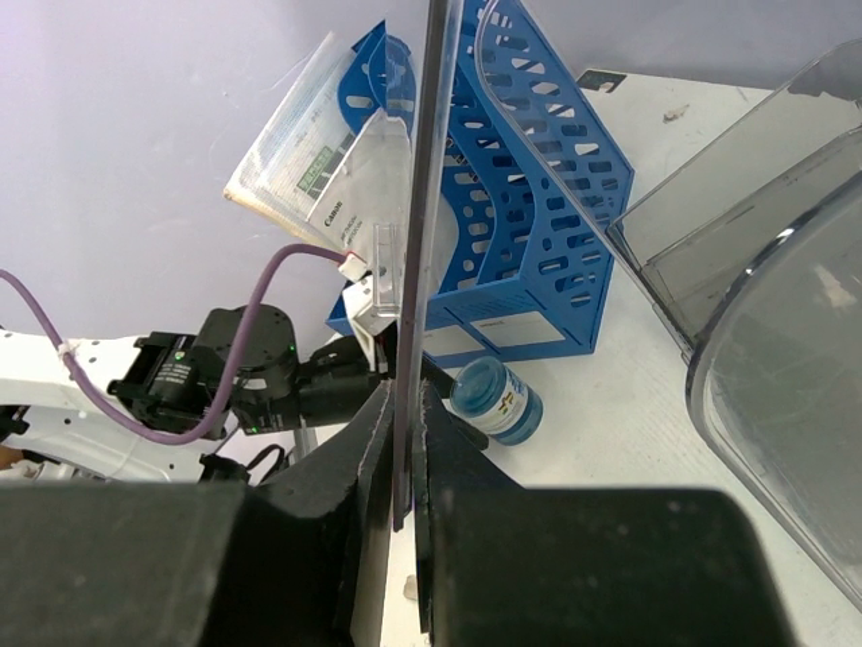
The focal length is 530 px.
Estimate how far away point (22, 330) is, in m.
0.79
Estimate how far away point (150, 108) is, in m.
0.73
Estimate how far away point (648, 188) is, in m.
0.60
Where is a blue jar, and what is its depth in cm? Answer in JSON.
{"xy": [492, 398], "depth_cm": 48.7}
